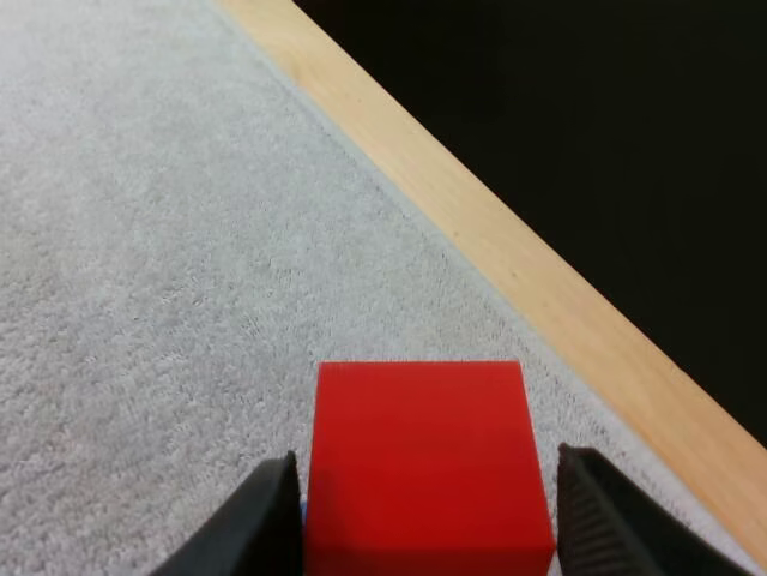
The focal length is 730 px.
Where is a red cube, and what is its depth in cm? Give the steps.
Location: (427, 486)
Edges: (310, 469), (538, 469)
Apparent span = 538 - 310 = 228 px
Physical span ~ 3.4 cm
Distance = focal length * physical span / apparent span = 730 * 3.4 / 228 = 10.9 cm
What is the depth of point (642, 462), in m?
0.212
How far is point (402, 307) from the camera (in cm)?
25.5
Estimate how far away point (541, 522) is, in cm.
10.5
